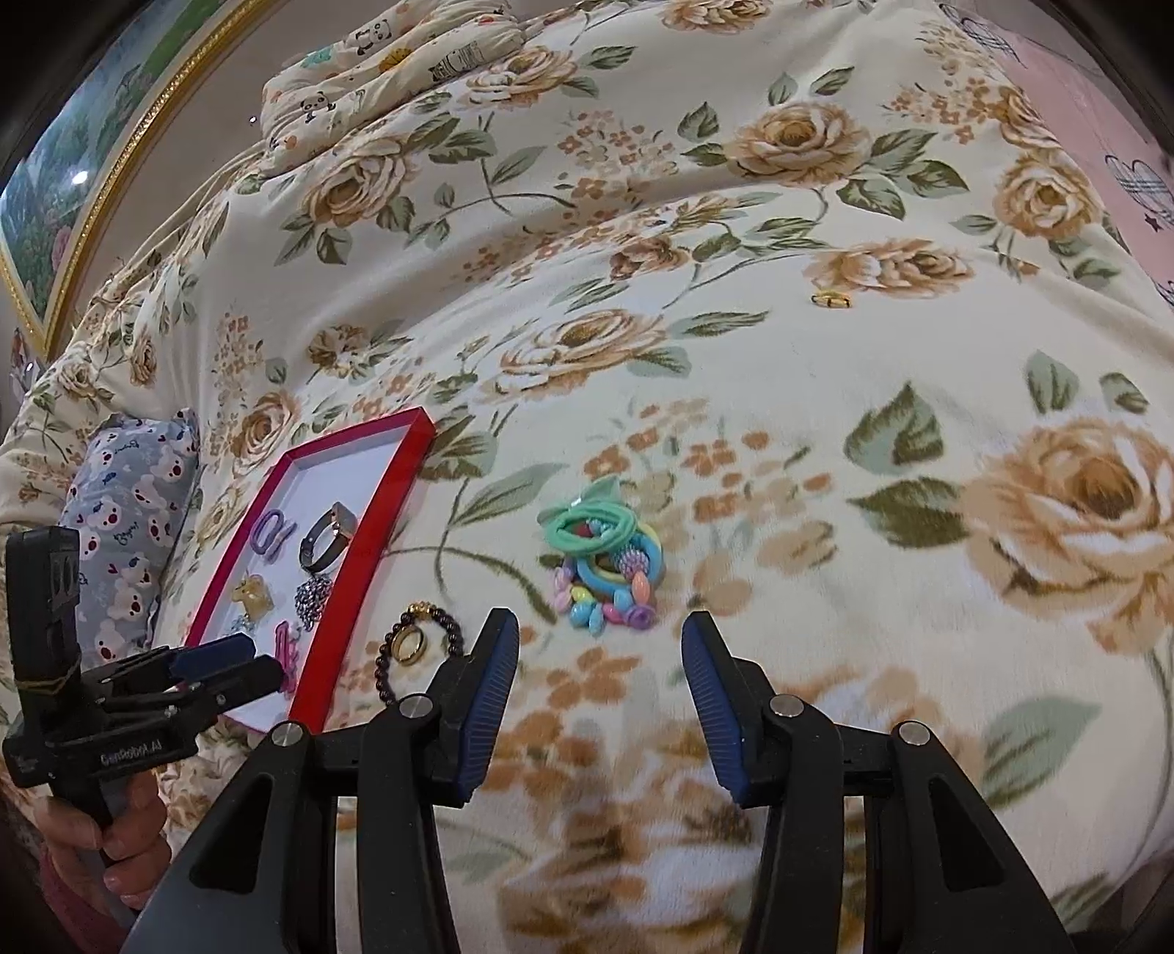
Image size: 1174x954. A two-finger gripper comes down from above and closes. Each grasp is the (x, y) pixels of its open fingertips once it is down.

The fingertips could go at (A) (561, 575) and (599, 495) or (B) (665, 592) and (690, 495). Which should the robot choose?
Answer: A

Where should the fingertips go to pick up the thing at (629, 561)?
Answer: [[575, 580], [616, 493]]

